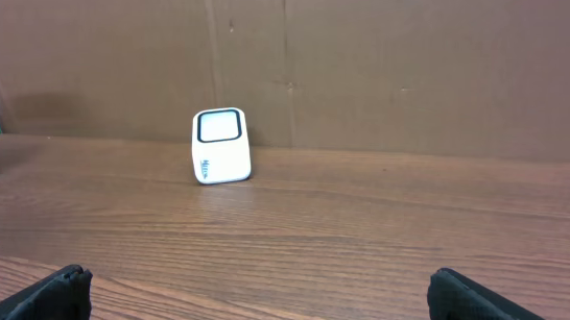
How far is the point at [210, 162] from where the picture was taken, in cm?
~52.4 cm.
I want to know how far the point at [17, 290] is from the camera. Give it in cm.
~34.5 cm.
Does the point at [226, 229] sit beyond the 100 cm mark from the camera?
No.
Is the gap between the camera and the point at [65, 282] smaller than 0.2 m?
Yes.
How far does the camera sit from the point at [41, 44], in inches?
~28.3 in.
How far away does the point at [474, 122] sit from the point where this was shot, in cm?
~56.1 cm.
